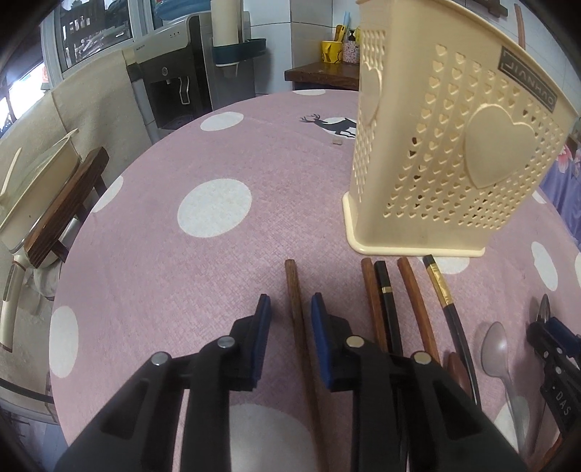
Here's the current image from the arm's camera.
In camera coordinates, the brown wooden chopstick at [296, 309] has a depth of 12.5 centimeters.
The cream perforated utensil holder at [446, 155] has a depth from the camera of 7.8 centimeters.
In this image, the depth of point [344, 94] is roughly 36.2 centimeters.
With point [435, 158] set to zero depth, point [161, 284] sits at 5.6 centimeters.
The distance from point [344, 94] to the cream perforated utensil holder at [446, 155] is 38.6 centimeters.
The estimated depth of point [458, 123] from the camera is 6.3 centimeters.
